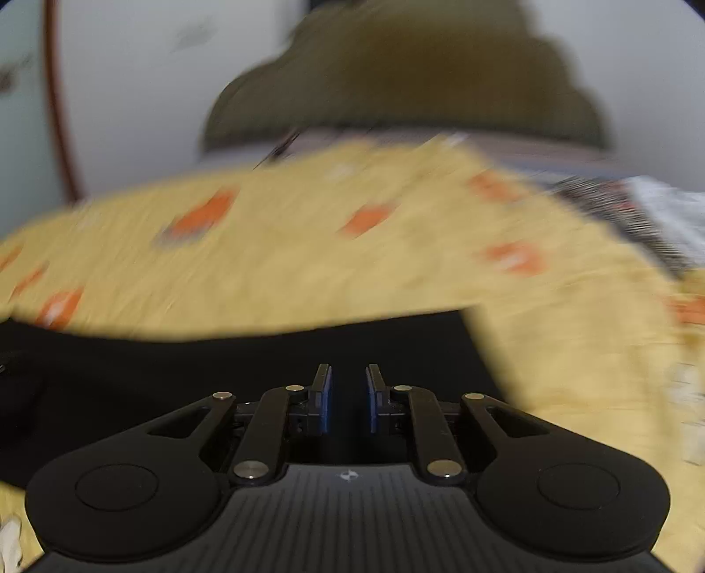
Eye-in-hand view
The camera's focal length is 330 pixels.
I want to know how far the spot at (123,147) is from the camera.

1132 mm.

The spot at (337,88) and the spot at (294,264): which one is nearer to the camera?

The spot at (294,264).

Where along the depth axis is the spot at (268,217), counting from the camera?

438 mm.

What is the distance between the camera and the spot at (120,364)?

226 mm.

Check: the spot at (273,205) nearer than 1000 mm to camera? Write 1 for yes and 0 for no.

1

Guess how far the spot at (76,242) is from the lens.

455 mm.

